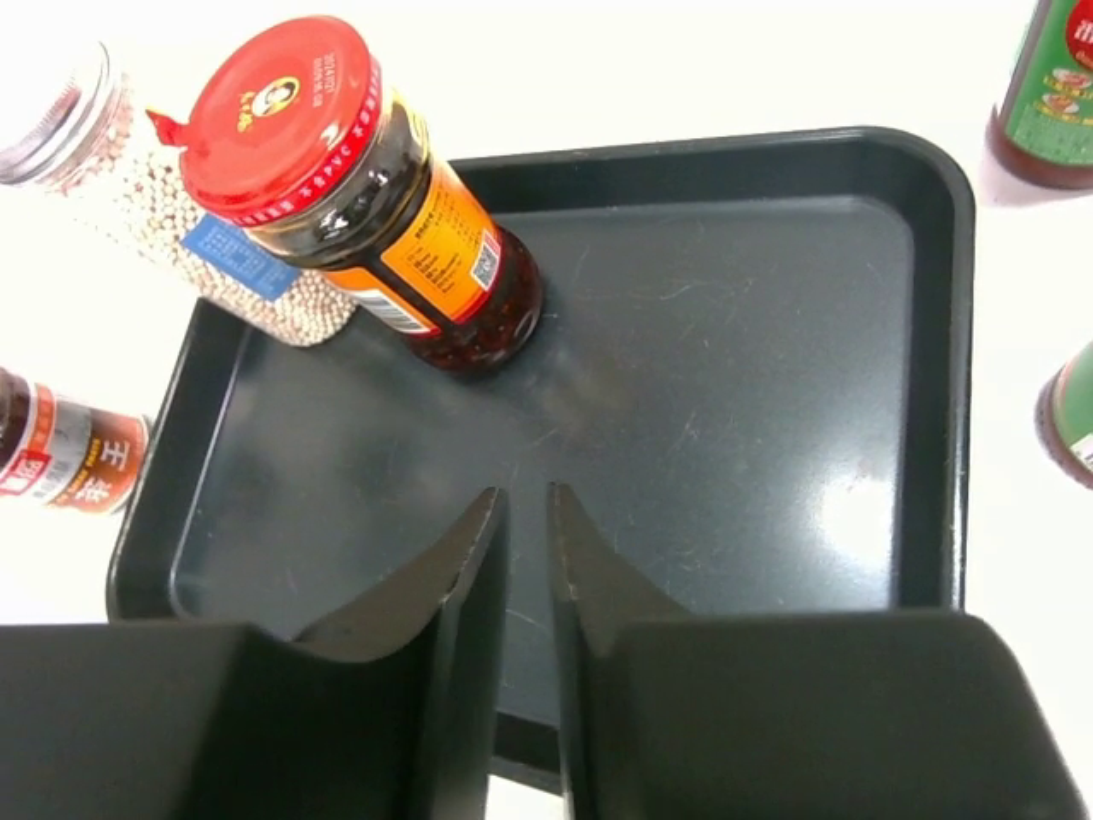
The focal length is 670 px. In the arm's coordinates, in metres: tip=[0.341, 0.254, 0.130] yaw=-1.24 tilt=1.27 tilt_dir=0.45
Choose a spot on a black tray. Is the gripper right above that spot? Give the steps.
Black tray: at (742, 371)
Where the gripper would land: (647, 572)
Error right in the image ≈ 0.041 m
Error up in the image ≈ 0.071 m
Image right, in the arm's axes = (cos(yaw), sin(yaw)) = (cos(-1.24), sin(-1.24)) = (0.325, -0.946)
Image up, in the arm's axes = (-sin(yaw), cos(yaw)) = (0.946, 0.325)
Move = error right · image right + error up · image up = 0.041 · (0.325, -0.946) + 0.071 · (0.946, 0.325) = (0.080, -0.016) m
Target = tip + move = (0.341, 0.254) + (0.080, -0.016) = (0.421, 0.238) m
Distance to move = √(0.080² + (-0.016)²) = 0.082 m
Lined up (within 0.02 m)? 0.082 ≥ 0.02, so no
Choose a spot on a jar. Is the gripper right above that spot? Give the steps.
Jar: at (309, 154)
Where the gripper would land: (647, 572)
Error right in the image ≈ -0.048 m
Error up in the image ≈ 0.091 m
Image right, in the arm's axes = (cos(yaw), sin(yaw)) = (cos(-1.24), sin(-1.24)) = (0.325, -0.946)
Image up, in the arm's axes = (-sin(yaw), cos(yaw)) = (0.946, 0.325)
Move = error right · image right + error up · image up = -0.048 · (0.325, -0.946) + 0.091 · (0.946, 0.325) = (0.070, 0.075) m
Target = tip + move = (0.341, 0.254) + (0.070, 0.075) = (0.411, 0.329) m
Distance to move = √(0.070² + 0.075²) = 0.103 m
Lined up (within 0.02 m)? 0.103 ≥ 0.02, so no
